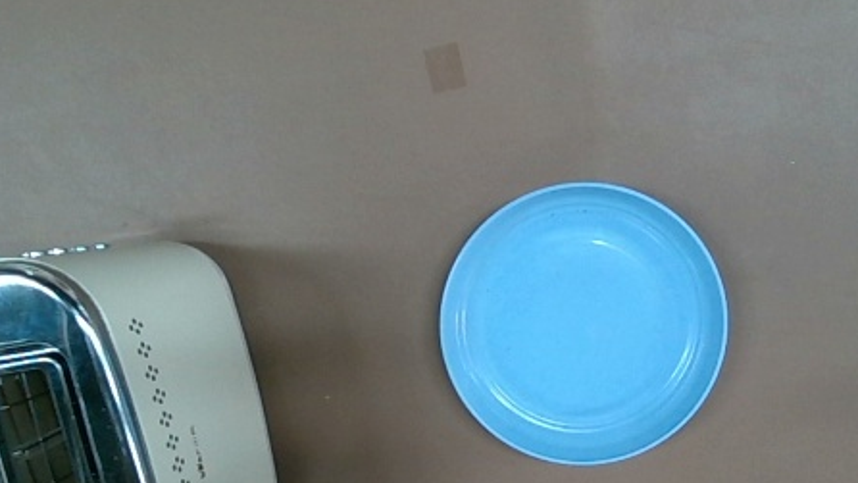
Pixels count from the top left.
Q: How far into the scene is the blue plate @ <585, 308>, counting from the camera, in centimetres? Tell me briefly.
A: The distance from the camera to the blue plate @ <585, 308> is 53.0 cm.
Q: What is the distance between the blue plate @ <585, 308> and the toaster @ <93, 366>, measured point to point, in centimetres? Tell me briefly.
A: From the blue plate @ <585, 308> to the toaster @ <93, 366> it is 30.9 cm.
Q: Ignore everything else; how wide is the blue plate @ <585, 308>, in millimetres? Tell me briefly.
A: The breadth of the blue plate @ <585, 308> is about 198 mm.
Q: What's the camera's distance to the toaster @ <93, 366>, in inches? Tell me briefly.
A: The toaster @ <93, 366> is at a depth of 14.4 in.
